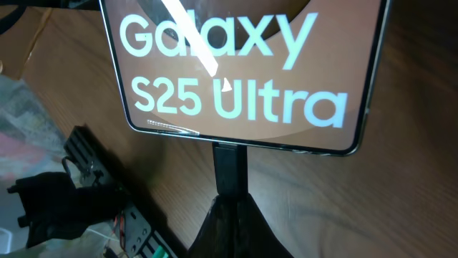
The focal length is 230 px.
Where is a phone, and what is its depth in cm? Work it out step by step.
Pixel: (244, 74)
Opposite edges: (117, 77), (373, 77)
Span in the image = 373 - 117 = 256 px
Real span ≈ 7.0 cm
Depth = focal length * real span / span in the image = 230 * 7.0 / 256 = 6.3 cm
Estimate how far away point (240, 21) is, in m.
0.055
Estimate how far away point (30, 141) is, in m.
0.810
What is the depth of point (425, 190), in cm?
24.9
